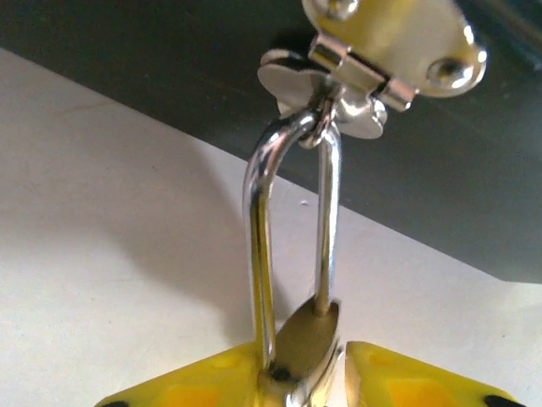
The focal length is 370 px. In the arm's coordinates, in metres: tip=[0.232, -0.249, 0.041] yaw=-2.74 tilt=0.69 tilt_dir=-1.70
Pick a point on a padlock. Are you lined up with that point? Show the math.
Padlock: pixel (304, 370)
Spot straight below the gripper: (306, 358)
Gap right in the image ≈ -0.005 m
Gap up in the image ≈ 0.001 m
Image right, in the arm's axes = (cos(yaw), sin(yaw)) = (cos(-2.74), sin(-2.74)) = (-0.920, -0.391)
Image up, in the arm's axes = (-sin(yaw), cos(yaw)) = (0.391, -0.920)
Move = gap right * image right + gap up * image up = -0.005 * (-0.920, -0.391) + 0.001 * (0.391, -0.920) = (0.005, 0.001) m
Goal = tip + move = (0.232, -0.249) + (0.005, 0.001) = (0.237, -0.248) m
Distance to move = sqrt(0.005^2 + 0.001^2) = 0.005 m
Lined up (within 0.02 m)? 0.005 < 0.02, so yes
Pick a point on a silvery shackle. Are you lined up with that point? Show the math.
Silvery shackle: pixel (266, 235)
Spot straight below the gripper: (306, 358)
Gap right in the image ≈ -0.018 m
Gap up in the image ≈ 0.029 m
Image right, in the arm's axes = (cos(yaw), sin(yaw)) = (cos(-2.74), sin(-2.74)) = (-0.920, -0.391)
Image up, in the arm's axes = (-sin(yaw), cos(yaw)) = (0.391, -0.920)
Move = gap right * image right + gap up * image up = -0.018 * (-0.920, -0.391) + 0.029 * (0.391, -0.920) = (0.028, -0.020) m
Goal = tip + move = (0.232, -0.249) + (0.028, -0.020) = (0.260, -0.269) m
Distance to move = sqrt(0.028^2 + (-0.020)^2) = 0.034 m
Lined up (within 0.02 m)? 0.034 >= 0.02, so no
